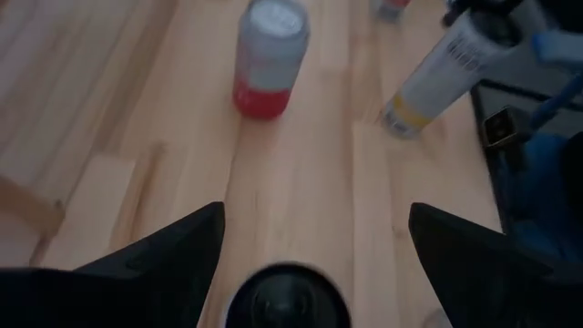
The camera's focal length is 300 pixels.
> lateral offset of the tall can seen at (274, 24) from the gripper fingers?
Maybe 27 mm left.
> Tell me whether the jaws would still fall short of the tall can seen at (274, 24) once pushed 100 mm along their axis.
Yes
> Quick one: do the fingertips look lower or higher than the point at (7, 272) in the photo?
In the photo, the fingertips appear higher than the point at (7, 272).
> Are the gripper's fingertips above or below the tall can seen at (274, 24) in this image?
The gripper's fingertips appear below the tall can seen at (274, 24) in the image.
